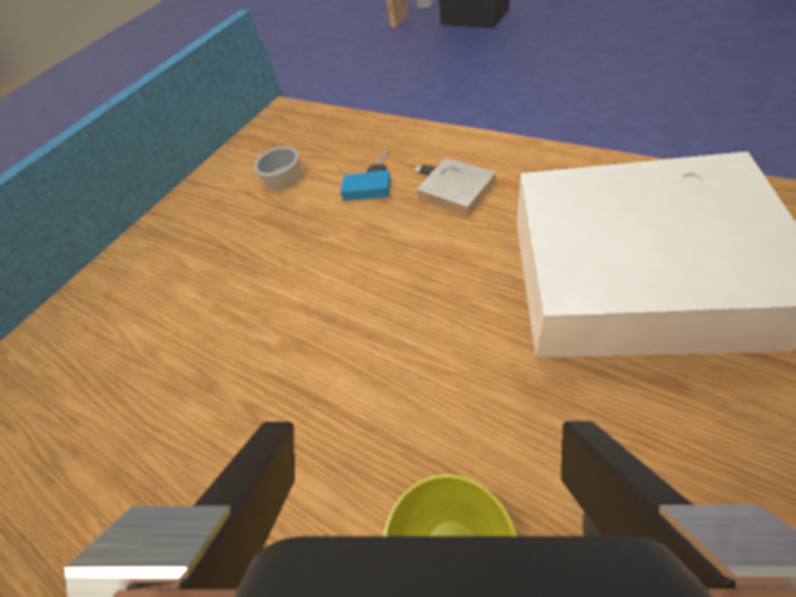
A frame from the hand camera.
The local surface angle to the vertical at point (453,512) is 48 degrees.
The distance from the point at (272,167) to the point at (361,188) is 16 cm.
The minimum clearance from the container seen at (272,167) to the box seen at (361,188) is 7 cm.
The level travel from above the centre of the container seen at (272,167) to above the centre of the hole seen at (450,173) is 23 cm.
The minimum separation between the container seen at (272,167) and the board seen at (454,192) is 17 cm.
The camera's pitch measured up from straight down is 37 degrees.
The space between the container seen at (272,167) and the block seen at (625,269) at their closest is 29 cm.
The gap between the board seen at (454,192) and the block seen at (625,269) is 5 cm.
